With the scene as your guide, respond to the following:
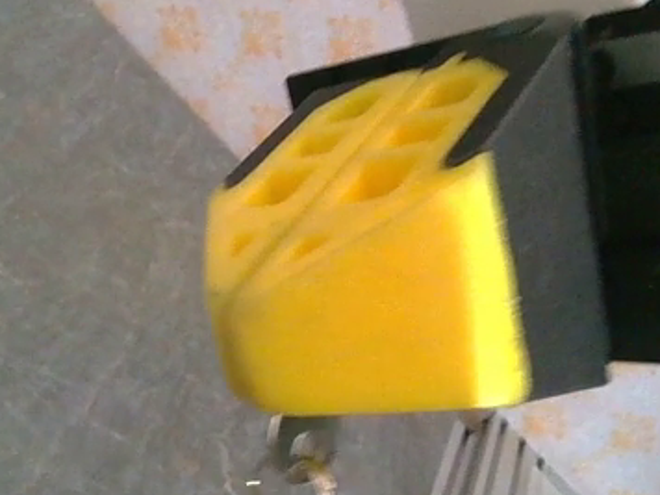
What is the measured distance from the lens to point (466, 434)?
711 millimetres

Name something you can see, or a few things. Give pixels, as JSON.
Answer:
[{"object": "thin silvery key", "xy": [291, 488]}]

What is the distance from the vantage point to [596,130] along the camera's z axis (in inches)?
5.29

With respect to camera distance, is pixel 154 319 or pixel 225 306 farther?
pixel 154 319

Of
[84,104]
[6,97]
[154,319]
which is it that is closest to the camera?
[154,319]

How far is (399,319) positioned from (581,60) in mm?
64

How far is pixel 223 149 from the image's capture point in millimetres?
752

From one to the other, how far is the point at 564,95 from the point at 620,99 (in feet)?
0.104

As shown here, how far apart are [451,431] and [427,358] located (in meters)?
0.629

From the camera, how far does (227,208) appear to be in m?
0.112

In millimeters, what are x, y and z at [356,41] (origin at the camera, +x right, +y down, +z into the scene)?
(28, -202, 732)

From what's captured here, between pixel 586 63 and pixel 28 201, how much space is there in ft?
1.477

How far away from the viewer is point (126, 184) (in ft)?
1.947

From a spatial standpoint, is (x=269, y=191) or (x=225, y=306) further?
(x=269, y=191)

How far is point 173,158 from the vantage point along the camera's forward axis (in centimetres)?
67.1

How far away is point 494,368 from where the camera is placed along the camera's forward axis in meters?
0.093

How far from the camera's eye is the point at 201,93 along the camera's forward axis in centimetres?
80.4

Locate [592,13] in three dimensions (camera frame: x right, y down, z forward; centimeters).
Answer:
(5.3, -4.7, 14.7)
